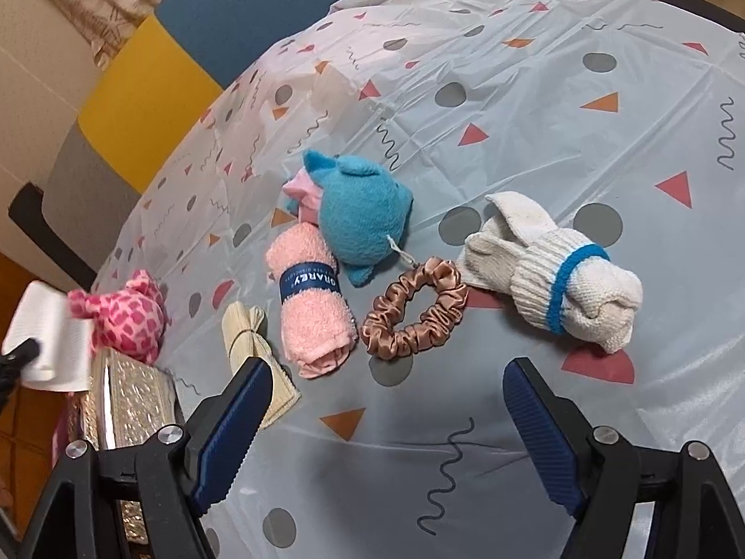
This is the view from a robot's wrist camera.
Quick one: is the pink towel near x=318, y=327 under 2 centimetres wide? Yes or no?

no

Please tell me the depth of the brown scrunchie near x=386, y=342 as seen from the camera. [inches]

7.9 inches

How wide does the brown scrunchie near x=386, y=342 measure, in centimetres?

6.7 centimetres

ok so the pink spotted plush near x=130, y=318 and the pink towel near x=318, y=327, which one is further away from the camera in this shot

the pink spotted plush

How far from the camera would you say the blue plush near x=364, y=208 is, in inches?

8.6 inches

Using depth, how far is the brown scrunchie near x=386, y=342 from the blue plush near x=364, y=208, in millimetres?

82 millimetres

